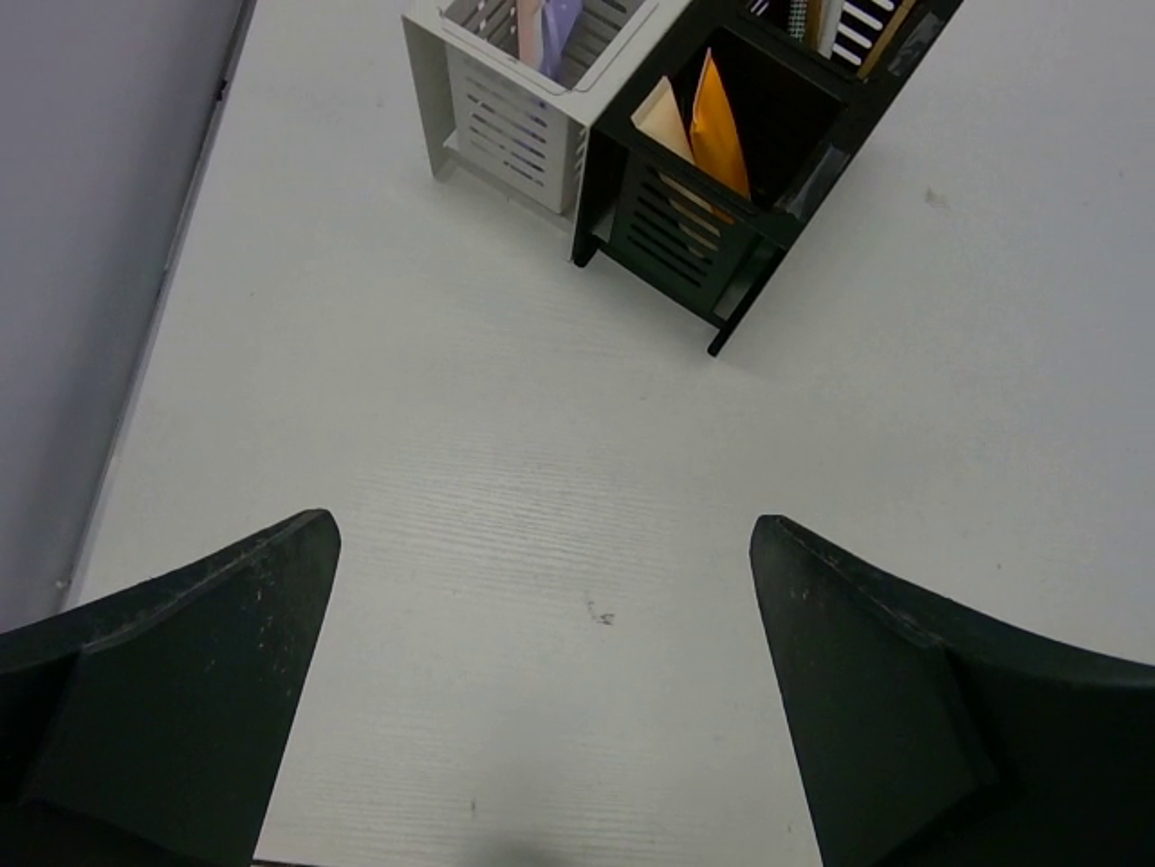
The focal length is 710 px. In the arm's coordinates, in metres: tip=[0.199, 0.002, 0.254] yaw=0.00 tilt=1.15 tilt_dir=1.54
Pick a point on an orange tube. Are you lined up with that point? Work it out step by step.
Orange tube: at (720, 123)
Going straight down, the gripper lands at: (533, 596)
Error right in the picture: about 0.084 m
Error up in the picture: about 0.214 m
Picture right, in the arm's axes = (cos(yaw), sin(yaw)) = (cos(0.00), sin(0.00)) = (1.000, 0.000)
Picture up, in the arm's axes = (-sin(yaw), cos(yaw)) = (0.000, 1.000)
Move = error right * picture right + error up * picture up = 0.084 * (1.000, 0.000) + 0.214 * (0.000, 1.000) = (0.084, 0.214) m
New position = tip + move = (0.199, 0.002) + (0.084, 0.214) = (0.283, 0.216) m
Distance to move = sqrt(0.084^2 + 0.214^2) = 0.230 m
Lined up (within 0.02 m)? 0.230 >= 0.02, so no
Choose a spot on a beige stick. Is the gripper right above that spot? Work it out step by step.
Beige stick: at (663, 118)
Going straight down, the gripper lands at: (533, 596)
Error right in the picture: about 0.054 m
Error up in the picture: about 0.207 m
Picture right, in the arm's axes = (cos(yaw), sin(yaw)) = (cos(0.00), sin(0.00)) = (1.000, 0.000)
Picture up, in the arm's axes = (-sin(yaw), cos(yaw)) = (0.000, 1.000)
Move = error right * picture right + error up * picture up = 0.054 * (1.000, 0.000) + 0.207 * (0.000, 1.000) = (0.054, 0.207) m
New position = tip + move = (0.199, 0.002) + (0.054, 0.207) = (0.253, 0.209) m
Distance to move = sqrt(0.054^2 + 0.207^2) = 0.214 m
Lined up (within 0.02 m)? 0.214 >= 0.02, so no
